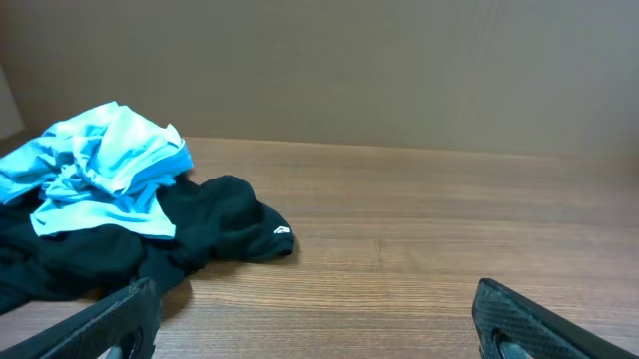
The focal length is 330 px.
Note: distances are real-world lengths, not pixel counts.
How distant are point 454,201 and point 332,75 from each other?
290 mm

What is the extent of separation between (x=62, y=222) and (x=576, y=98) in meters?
0.781

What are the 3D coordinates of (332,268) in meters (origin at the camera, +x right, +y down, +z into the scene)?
(0.014, 0.093, 0.339)

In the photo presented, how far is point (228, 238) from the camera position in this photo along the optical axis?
321 millimetres

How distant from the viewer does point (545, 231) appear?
0.417 metres

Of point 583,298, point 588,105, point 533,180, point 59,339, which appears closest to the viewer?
point 59,339

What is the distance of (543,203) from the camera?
0.477 metres

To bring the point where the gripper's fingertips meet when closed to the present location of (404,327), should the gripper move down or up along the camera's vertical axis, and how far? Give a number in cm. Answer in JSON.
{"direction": "down", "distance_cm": 9.5}

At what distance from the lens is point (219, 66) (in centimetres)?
55.5

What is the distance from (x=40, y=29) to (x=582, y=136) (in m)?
0.986

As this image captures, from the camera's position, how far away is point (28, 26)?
527 mm

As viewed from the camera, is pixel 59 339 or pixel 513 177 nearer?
pixel 59 339

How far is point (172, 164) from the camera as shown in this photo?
1.220 ft

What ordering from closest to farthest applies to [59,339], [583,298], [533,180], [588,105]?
1. [59,339]
2. [583,298]
3. [533,180]
4. [588,105]

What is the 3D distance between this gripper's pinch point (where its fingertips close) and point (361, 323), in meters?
0.213

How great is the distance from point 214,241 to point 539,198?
1.545 ft

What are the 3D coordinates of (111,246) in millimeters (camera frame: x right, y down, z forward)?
(-182, 58, 280)

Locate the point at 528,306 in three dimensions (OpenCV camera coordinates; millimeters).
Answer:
(48, 29, 74)

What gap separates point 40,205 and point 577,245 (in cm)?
63.5

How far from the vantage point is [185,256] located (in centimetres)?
30.1

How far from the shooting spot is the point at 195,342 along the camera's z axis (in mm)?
259

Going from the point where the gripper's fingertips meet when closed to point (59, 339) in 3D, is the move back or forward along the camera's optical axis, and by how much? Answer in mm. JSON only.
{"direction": "back", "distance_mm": 35}

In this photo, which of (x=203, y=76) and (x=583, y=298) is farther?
(x=203, y=76)

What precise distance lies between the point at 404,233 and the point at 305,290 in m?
0.151

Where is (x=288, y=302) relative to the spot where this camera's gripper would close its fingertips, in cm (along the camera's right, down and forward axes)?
(-2.8, 7.9, 20.3)

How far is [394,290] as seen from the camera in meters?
0.318
